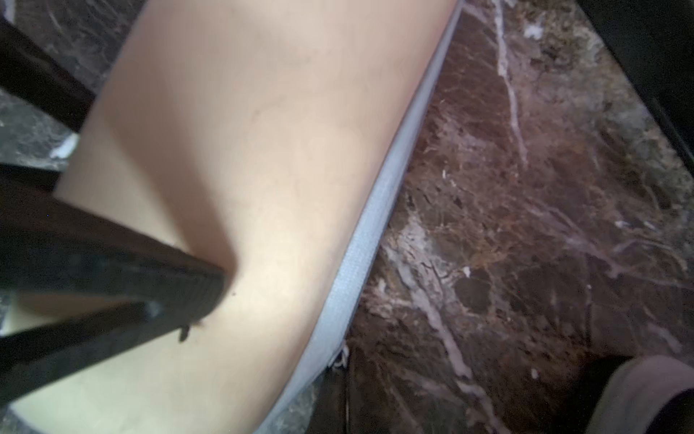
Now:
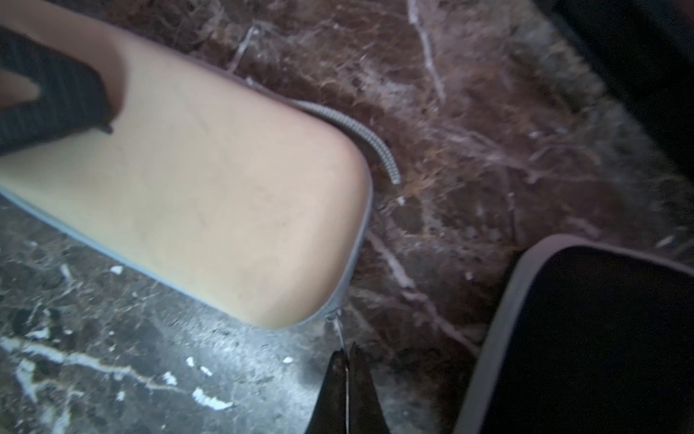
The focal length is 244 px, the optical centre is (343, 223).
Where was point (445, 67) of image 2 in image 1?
[531, 131]
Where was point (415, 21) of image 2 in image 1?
[504, 74]
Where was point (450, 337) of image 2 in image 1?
out of view
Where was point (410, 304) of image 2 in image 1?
[464, 397]
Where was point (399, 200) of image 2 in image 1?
[465, 270]
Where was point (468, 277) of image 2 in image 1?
[534, 375]
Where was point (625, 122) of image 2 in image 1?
out of view
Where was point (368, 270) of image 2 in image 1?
[419, 348]
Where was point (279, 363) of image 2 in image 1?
out of view
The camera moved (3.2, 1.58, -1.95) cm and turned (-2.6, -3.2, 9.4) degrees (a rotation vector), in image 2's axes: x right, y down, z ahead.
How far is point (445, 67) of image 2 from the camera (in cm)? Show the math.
Match in image 1: (531, 131)
Lens distortion: small, but non-square pixels can throw off triangulation
Estimated depth ~ 12.4 cm
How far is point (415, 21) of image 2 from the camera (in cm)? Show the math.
Match in image 1: (504, 74)
Lens distortion: small, but non-square pixels can throw off triangulation
Estimated depth ~ 12.6 cm
